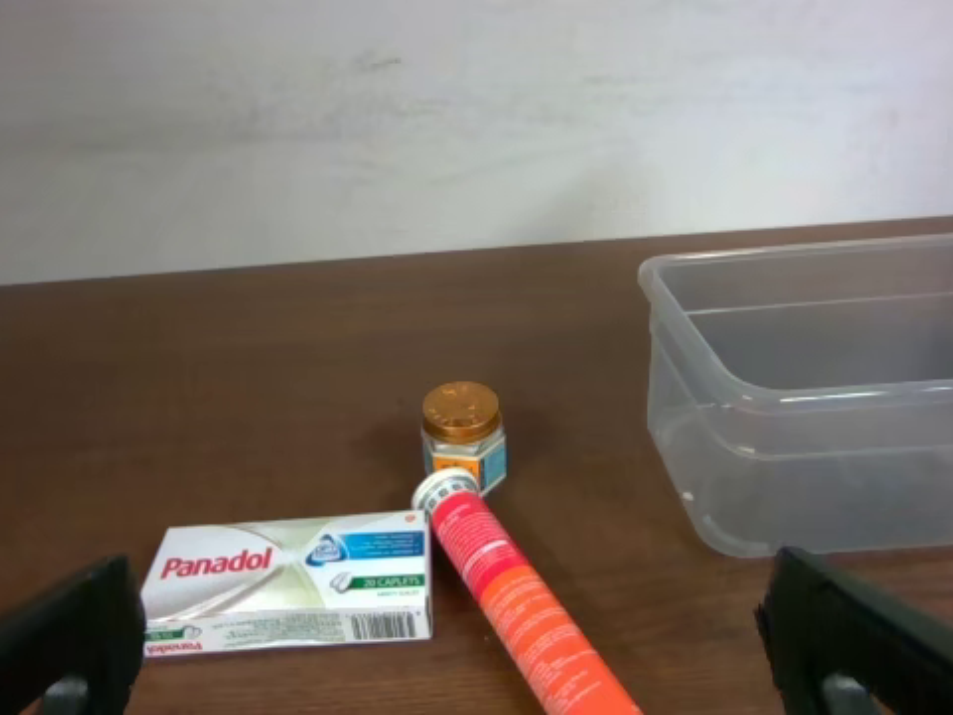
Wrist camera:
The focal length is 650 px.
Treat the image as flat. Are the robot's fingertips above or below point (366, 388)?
Below
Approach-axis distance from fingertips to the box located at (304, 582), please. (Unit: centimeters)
Roughly 12.7 cm
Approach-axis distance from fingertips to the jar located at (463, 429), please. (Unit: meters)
Roughly 0.198 m
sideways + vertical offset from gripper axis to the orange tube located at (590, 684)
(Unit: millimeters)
Right: 47 mm, down: 124 mm
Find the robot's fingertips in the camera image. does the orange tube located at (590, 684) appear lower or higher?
Lower
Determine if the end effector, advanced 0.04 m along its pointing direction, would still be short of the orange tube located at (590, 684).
Yep
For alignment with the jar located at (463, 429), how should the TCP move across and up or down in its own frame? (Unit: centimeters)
Right: 0.4 cm, down: 9.7 cm
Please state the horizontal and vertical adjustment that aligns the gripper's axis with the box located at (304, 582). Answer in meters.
Left: 0.062 m, down: 0.127 m
